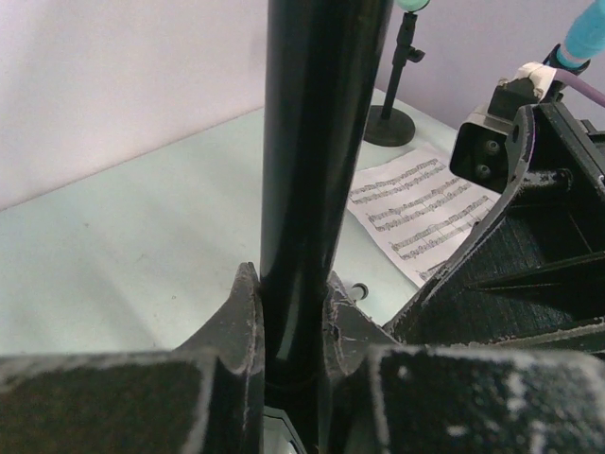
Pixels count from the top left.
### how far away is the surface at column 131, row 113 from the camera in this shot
About 56.0 centimeters

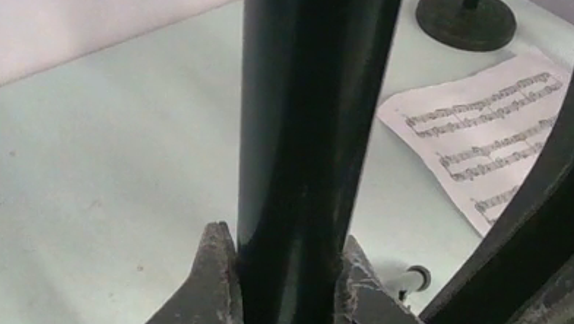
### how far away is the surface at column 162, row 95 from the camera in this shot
About 58.7 centimeters

